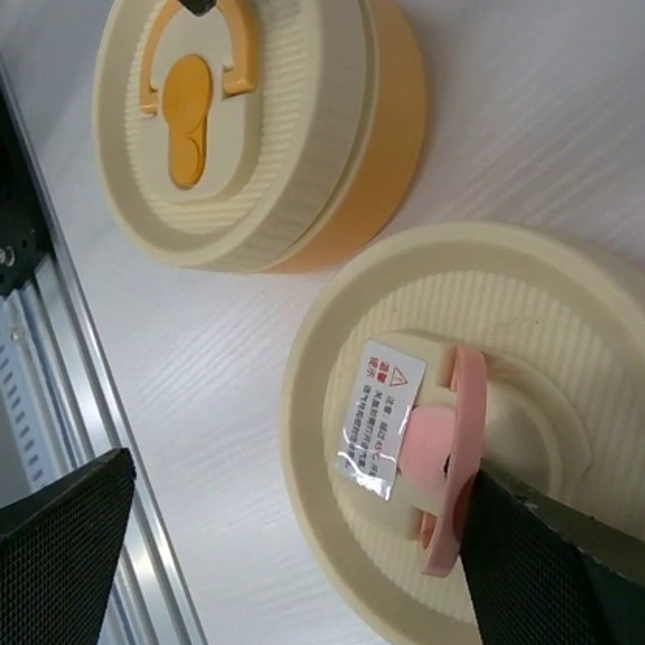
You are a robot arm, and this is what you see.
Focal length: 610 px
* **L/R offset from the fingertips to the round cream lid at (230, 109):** 1.9 cm to the left.
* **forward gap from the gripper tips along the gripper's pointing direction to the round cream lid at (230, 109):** 10.6 cm.
